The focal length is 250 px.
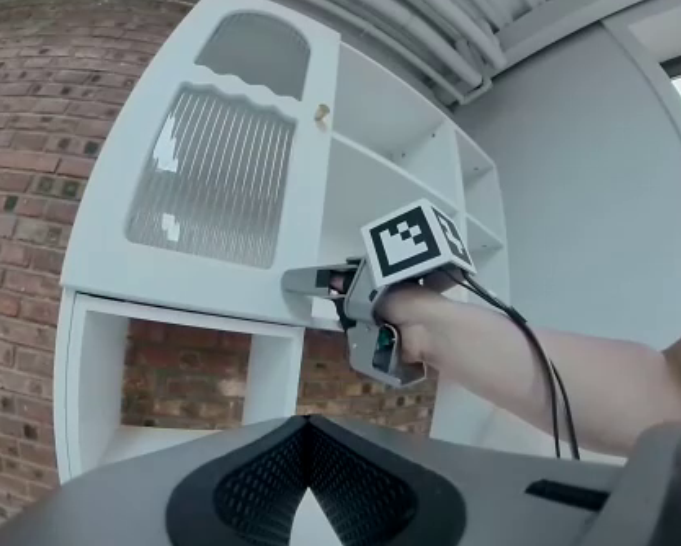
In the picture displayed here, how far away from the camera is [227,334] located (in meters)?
0.533

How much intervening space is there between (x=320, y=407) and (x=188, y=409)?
360 millimetres

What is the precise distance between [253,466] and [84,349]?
0.283 metres

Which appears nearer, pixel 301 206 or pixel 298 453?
pixel 298 453

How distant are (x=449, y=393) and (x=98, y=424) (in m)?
0.974

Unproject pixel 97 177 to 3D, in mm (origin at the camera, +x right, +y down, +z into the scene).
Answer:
(-268, -119, 193)

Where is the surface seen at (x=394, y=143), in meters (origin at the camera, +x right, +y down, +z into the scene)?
(0.186, -0.431, 0.789)

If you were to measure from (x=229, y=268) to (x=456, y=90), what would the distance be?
151.9 centimetres

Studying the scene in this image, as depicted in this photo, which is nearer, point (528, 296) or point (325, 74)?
point (325, 74)

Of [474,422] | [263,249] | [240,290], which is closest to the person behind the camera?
[240,290]

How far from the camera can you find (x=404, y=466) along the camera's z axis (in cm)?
6.2

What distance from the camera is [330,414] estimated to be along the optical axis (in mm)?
651

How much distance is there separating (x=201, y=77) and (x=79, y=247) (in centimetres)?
28.8

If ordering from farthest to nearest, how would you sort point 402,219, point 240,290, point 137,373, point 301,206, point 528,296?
point 528,296 → point 137,373 → point 301,206 → point 240,290 → point 402,219

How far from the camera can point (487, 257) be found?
2.626ft

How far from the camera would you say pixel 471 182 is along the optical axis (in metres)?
0.906

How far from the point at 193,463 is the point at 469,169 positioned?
1.063 metres

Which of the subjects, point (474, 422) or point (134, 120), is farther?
point (474, 422)

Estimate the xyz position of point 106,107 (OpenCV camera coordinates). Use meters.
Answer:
(-0.591, -0.473, 0.421)

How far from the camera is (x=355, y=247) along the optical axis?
27.02 inches

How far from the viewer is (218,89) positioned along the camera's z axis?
291 mm

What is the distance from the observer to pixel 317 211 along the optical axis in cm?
34.9

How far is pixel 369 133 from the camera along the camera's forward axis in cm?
75.3
